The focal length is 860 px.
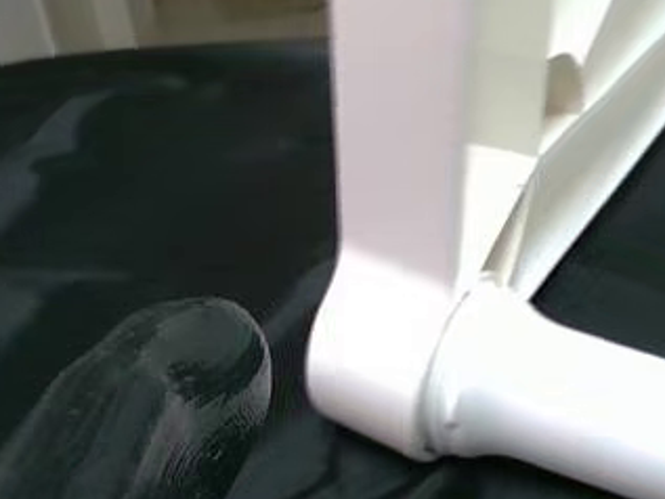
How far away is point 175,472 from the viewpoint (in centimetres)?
7.4

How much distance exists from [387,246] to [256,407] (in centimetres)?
10.0

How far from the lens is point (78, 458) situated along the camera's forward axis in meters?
0.067

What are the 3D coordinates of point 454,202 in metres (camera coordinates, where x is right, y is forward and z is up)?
(0.026, 0.184, 0.010)

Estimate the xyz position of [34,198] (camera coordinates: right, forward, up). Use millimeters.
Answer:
(-121, 363, 21)

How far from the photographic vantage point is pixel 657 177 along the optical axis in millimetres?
325

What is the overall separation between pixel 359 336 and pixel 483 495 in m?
0.045

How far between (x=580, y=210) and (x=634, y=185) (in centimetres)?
4.8

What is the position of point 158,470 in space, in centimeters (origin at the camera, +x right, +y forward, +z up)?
(-1.4, 7.0, -1.8)

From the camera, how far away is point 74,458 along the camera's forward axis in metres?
0.067

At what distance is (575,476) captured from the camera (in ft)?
0.570

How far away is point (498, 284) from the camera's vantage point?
0.662 ft

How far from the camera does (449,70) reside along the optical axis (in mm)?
171

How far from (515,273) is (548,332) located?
68 mm

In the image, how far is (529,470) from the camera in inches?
7.63

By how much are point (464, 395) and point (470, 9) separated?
7.9cm

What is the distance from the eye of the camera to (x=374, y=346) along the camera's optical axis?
0.191m
